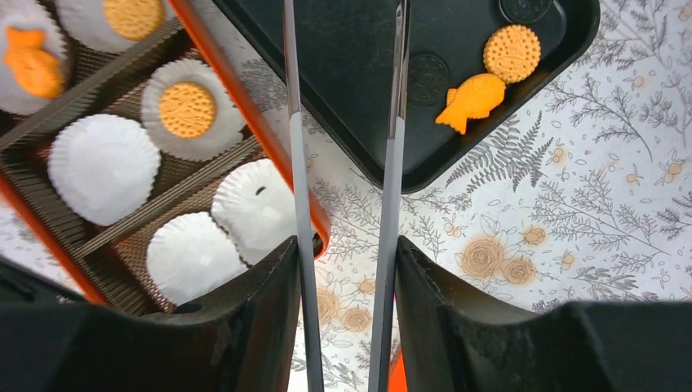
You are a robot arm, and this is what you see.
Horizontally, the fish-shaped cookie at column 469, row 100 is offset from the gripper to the right.
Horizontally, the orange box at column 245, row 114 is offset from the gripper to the left.
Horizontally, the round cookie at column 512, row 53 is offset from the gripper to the right.
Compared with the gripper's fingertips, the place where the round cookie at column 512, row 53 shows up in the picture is higher.
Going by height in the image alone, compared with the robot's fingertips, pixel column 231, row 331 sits lower.
